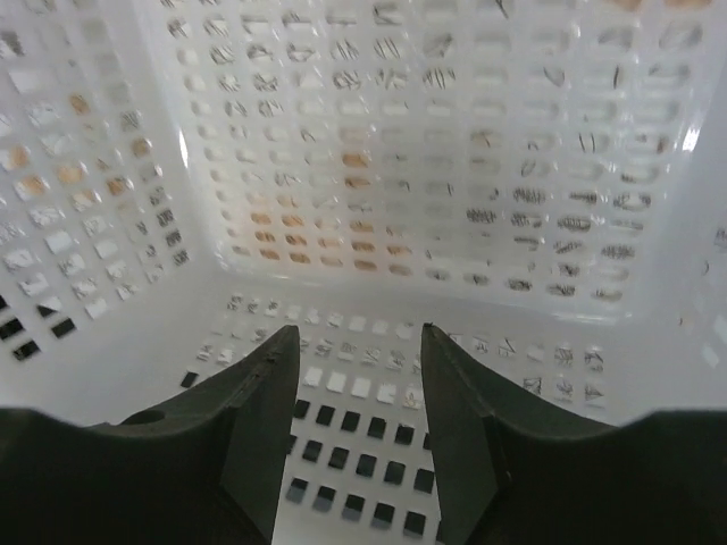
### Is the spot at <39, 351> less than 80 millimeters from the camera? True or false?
false

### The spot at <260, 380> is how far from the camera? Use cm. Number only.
9.5

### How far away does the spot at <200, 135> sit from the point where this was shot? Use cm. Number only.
18.8

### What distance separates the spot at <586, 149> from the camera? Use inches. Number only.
5.6

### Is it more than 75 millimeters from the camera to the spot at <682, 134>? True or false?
true

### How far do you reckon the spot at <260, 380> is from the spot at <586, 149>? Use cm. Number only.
12.2

